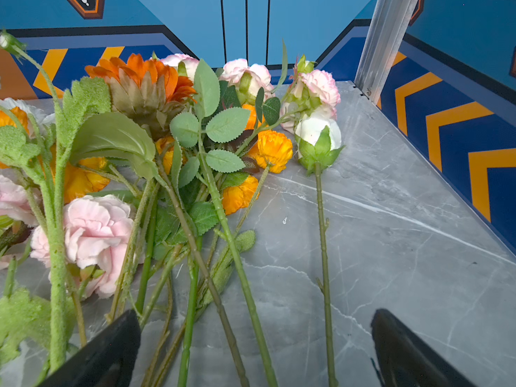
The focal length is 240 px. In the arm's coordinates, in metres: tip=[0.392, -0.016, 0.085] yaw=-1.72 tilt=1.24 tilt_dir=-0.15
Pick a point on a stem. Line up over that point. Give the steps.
Stem: at (317, 166)
Where the gripper would land: (251, 360)
Gap right in the image ≈ 0.064 m
Gap up in the image ≈ 0.144 m
Image right, in the arm's axes = (cos(yaw), sin(yaw)) = (cos(-1.72), sin(-1.72)) = (-0.149, -0.989)
Image up, in the arm's axes = (-sin(yaw), cos(yaw)) = (0.989, -0.149)
Move = gap right × image right + gap up × image up = 0.064 × (-0.149, -0.989) + 0.144 × (0.989, -0.149) = (0.133, -0.085) m
Target = tip + move = (0.392, -0.016) + (0.133, -0.085) = (0.525, -0.101) m
Length of the move = √(0.133² + (-0.085)²) = 0.158 m
Already lined up (within 0.02 m)? 0.158 ≥ 0.02, so no
